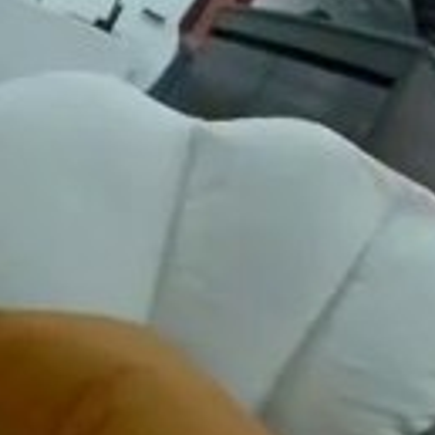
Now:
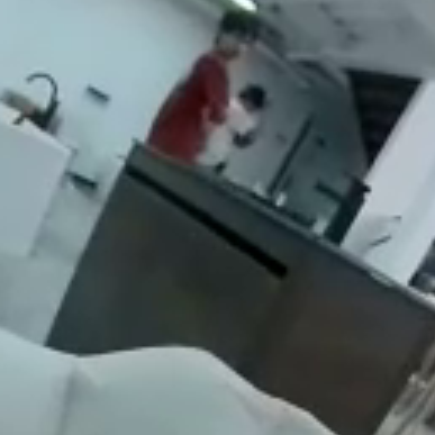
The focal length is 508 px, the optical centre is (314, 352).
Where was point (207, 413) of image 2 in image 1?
[332, 176]
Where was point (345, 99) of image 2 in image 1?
[407, 21]
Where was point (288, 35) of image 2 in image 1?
out of view
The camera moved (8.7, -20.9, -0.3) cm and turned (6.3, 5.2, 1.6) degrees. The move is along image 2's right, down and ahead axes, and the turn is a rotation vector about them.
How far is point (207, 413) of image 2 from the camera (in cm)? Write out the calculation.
In image 1: (332, 176)
Lens distortion: too large to triangulate
Depth ≈ 57.3 cm
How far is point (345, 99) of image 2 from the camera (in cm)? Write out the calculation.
In image 1: (407, 21)
Lens distortion: too large to triangulate
Depth ≈ 486.8 cm
